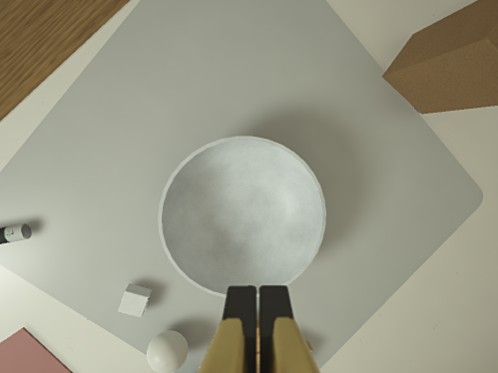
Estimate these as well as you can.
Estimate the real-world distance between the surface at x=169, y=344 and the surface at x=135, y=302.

52 mm.

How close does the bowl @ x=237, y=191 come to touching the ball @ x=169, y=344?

70 mm.

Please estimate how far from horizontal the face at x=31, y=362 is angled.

0°.

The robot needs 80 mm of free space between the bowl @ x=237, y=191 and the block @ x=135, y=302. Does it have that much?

No.

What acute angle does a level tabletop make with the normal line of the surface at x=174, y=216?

32°.

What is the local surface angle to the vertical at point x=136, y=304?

90°.

